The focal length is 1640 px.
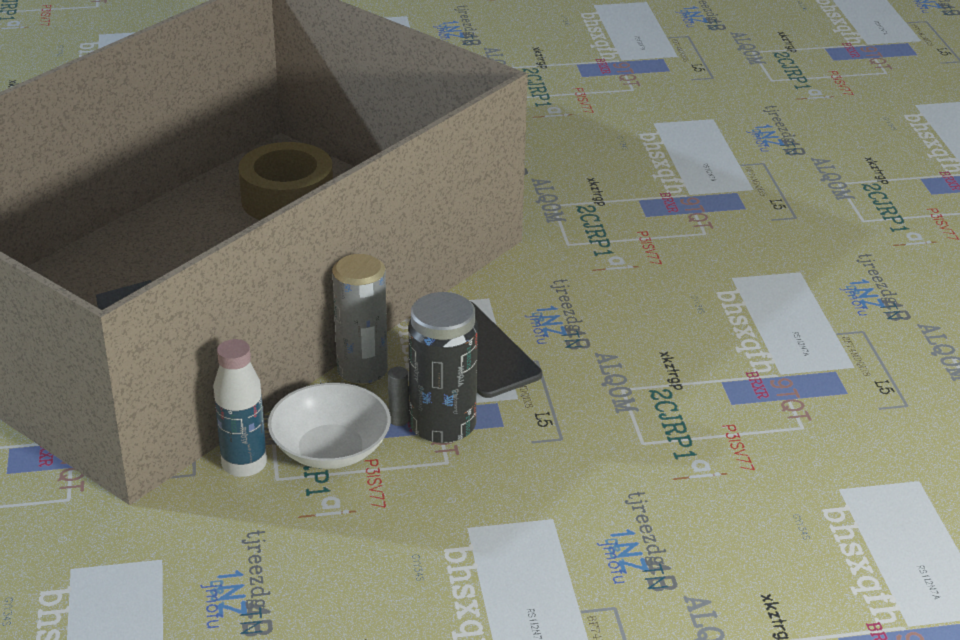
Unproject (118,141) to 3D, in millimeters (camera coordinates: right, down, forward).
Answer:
(-420, -207, 1899)

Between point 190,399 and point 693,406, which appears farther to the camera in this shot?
point 693,406

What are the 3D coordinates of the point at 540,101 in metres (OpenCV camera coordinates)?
(0.082, -0.294, 2.203)

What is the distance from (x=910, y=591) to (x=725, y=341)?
1.287 feet

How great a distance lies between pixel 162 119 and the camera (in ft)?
6.370

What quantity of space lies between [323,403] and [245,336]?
114 mm

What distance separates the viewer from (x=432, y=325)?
5.062 feet

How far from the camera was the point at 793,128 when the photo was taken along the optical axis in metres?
2.152

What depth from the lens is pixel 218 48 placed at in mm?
1969

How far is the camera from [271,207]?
1.930 metres

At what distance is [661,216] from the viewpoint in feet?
6.474

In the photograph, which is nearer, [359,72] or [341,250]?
[341,250]

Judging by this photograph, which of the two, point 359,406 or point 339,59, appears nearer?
point 359,406

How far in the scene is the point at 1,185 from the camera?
178.8cm

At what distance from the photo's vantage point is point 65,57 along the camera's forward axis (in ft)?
7.507

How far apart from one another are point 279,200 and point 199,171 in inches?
6.26

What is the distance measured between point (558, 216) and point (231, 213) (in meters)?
0.393
